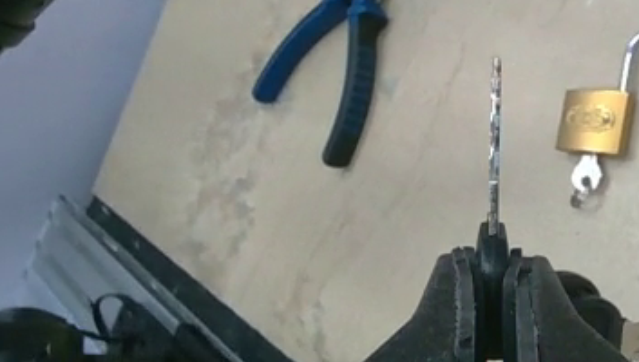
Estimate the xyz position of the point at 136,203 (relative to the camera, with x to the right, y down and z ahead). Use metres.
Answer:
(-0.146, 0.017, 0.716)

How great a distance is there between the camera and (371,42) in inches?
20.08

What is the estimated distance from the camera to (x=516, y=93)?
416 millimetres

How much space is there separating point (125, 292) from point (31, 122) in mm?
198

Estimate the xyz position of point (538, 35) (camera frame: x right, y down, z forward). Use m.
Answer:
(0.118, -0.079, 0.413)

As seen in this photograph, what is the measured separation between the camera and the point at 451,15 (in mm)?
468

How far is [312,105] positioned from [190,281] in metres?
0.165

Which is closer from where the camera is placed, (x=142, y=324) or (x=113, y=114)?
(x=142, y=324)

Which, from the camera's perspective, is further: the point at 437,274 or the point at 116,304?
the point at 116,304

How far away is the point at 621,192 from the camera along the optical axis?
35.4cm

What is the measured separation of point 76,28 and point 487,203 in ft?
1.588

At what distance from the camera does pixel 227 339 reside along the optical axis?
0.571 metres

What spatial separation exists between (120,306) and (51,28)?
0.261 metres

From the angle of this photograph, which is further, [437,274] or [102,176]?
[102,176]

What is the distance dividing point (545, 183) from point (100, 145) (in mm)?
532

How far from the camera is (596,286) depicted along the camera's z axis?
1.168ft

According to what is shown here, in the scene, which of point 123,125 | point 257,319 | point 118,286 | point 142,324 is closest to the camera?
point 257,319

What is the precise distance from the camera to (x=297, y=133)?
56.2 centimetres

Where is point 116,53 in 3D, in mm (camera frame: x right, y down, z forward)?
(-183, -121, 789)

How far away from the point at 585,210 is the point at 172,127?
0.415 meters

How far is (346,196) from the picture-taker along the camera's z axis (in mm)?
510

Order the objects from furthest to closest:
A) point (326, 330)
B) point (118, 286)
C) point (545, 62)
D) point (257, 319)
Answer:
1. point (118, 286)
2. point (257, 319)
3. point (326, 330)
4. point (545, 62)

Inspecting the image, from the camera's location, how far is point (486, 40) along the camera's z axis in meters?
0.442
